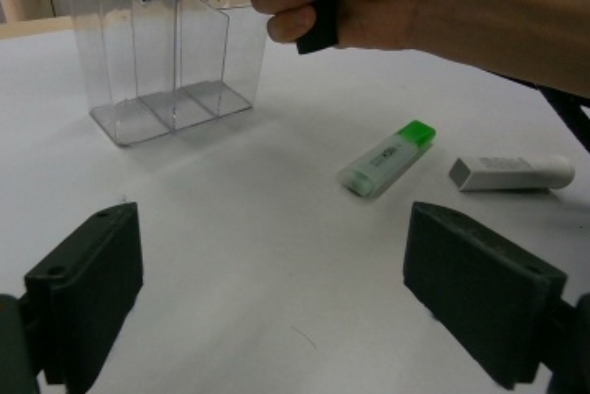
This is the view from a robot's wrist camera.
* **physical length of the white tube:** 10 cm
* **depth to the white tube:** 26 cm
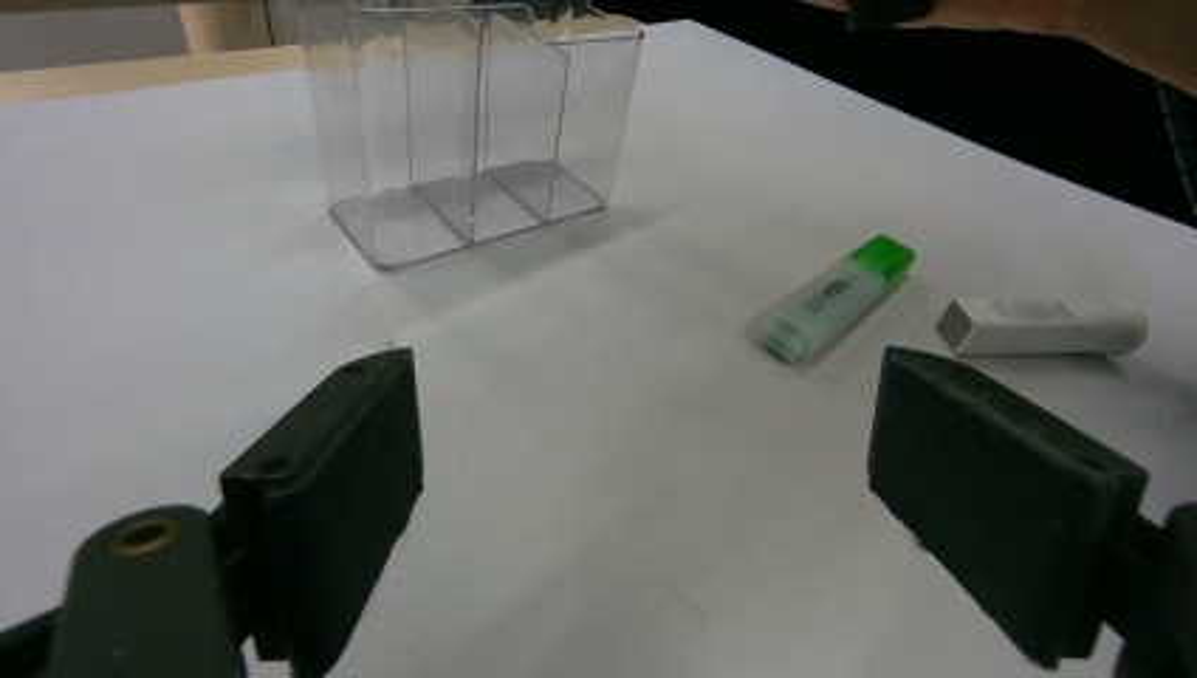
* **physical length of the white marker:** 10 cm
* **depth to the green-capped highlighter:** 26 cm
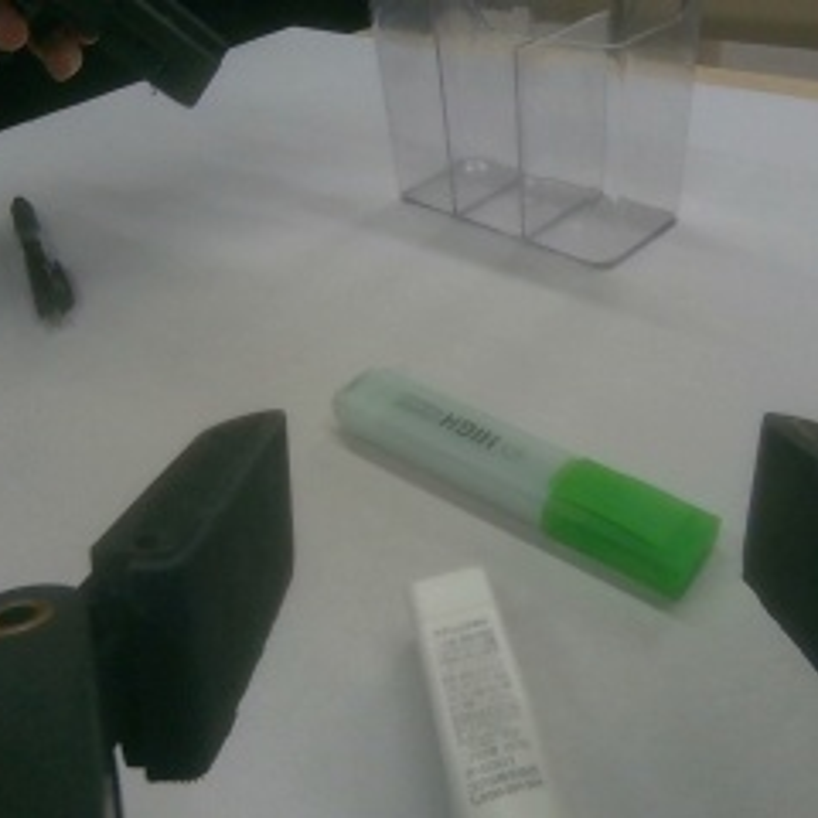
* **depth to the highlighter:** 20 cm
